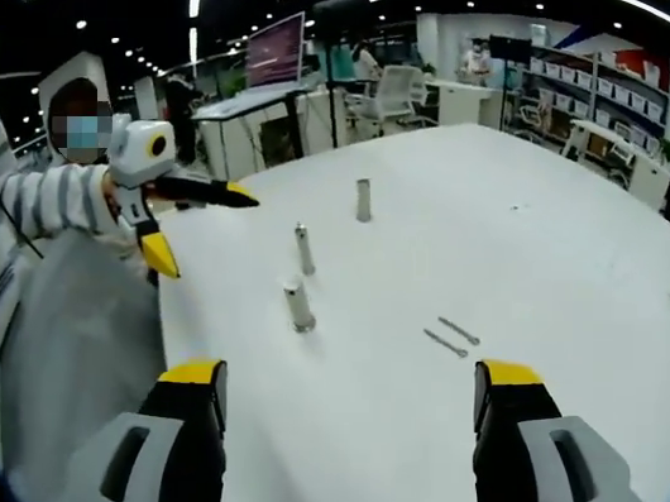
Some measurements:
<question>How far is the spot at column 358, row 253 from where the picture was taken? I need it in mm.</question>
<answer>358 mm</answer>
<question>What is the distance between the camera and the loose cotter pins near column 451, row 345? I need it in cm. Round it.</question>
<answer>24 cm</answer>
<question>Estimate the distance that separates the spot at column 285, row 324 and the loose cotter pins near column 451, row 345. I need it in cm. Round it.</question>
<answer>17 cm</answer>
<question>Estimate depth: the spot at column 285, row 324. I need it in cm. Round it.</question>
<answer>28 cm</answer>
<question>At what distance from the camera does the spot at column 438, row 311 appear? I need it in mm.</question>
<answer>270 mm</answer>
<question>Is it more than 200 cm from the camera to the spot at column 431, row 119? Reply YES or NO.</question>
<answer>YES</answer>
